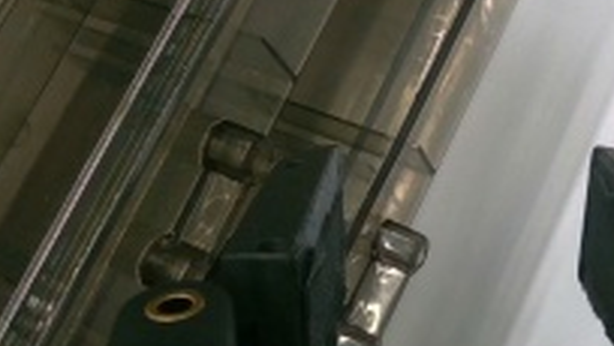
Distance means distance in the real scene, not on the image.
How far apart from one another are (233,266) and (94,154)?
1.96 inches

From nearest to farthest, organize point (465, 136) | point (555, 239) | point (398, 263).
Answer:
point (398, 263) → point (555, 239) → point (465, 136)

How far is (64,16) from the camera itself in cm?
18.5

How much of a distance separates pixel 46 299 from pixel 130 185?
0.02m

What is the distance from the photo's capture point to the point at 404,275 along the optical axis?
0.15 metres

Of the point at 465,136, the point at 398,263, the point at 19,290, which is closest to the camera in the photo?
the point at 19,290

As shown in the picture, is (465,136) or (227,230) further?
(465,136)

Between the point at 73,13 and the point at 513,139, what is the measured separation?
5.10 inches

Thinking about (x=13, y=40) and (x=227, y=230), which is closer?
(x=227, y=230)

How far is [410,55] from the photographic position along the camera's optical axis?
17.9 centimetres

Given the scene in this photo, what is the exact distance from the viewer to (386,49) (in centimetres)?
17.9

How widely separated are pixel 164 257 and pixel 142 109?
1.07 inches

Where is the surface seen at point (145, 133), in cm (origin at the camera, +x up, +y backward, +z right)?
(0.6, -11.9, -2.7)

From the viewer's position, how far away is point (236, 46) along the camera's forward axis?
0.432ft

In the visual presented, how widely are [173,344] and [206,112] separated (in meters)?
0.07

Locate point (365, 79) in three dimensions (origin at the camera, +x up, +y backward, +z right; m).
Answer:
(0.025, -0.176, 0.016)

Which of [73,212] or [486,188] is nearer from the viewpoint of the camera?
[73,212]

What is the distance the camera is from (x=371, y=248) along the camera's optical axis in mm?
144

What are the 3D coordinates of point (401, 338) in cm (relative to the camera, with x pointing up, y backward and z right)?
(-5.0, -19.4, 2.9)

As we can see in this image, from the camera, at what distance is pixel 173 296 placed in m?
0.08

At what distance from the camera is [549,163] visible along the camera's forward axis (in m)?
0.20

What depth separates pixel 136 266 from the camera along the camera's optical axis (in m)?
0.13

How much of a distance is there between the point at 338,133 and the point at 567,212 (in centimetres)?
7.5
